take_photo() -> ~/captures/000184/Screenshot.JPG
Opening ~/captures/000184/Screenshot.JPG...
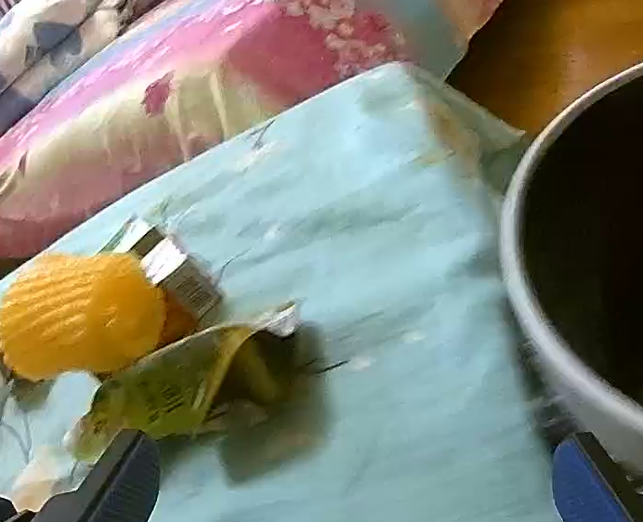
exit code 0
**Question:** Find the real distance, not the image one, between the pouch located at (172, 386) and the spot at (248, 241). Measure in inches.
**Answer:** 4.2 inches

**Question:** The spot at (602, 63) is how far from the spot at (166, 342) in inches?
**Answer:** 44.3 inches

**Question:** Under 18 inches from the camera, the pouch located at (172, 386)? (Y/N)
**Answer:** Y

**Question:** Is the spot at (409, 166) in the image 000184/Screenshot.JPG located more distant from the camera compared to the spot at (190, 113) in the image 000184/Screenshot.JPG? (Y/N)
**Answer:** N

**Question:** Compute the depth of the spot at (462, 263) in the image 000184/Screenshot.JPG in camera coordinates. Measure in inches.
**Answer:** 8.3 inches

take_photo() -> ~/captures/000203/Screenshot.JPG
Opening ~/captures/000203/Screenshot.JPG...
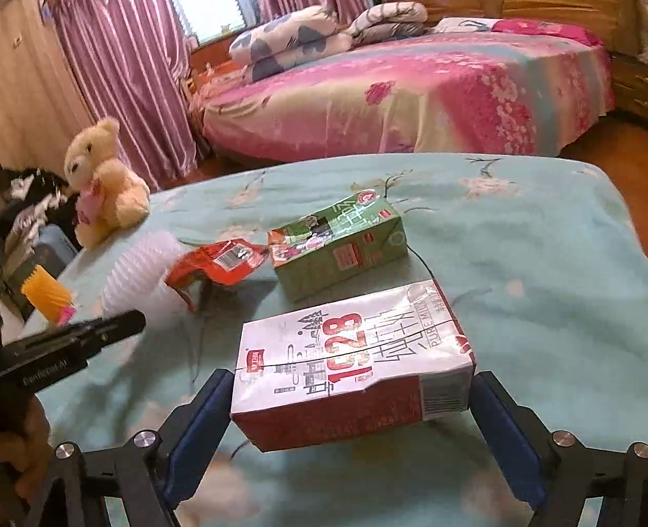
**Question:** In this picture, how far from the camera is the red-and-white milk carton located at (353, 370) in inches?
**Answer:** 3.6 inches

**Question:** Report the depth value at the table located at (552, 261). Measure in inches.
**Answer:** 5.5 inches

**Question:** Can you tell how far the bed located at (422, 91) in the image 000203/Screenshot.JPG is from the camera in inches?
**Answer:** 19.1 inches

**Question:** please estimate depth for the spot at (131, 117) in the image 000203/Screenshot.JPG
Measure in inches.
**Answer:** 67.1 inches

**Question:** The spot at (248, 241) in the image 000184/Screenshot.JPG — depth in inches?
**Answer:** 11.8 inches

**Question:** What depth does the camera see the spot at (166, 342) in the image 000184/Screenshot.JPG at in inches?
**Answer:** 10.2 inches

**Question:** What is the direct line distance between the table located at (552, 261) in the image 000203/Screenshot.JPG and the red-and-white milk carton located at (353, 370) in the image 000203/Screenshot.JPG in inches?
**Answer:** 5.1 inches

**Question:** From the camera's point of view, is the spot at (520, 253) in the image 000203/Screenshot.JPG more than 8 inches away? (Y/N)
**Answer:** N

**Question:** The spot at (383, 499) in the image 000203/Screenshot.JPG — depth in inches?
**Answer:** 3.6 inches

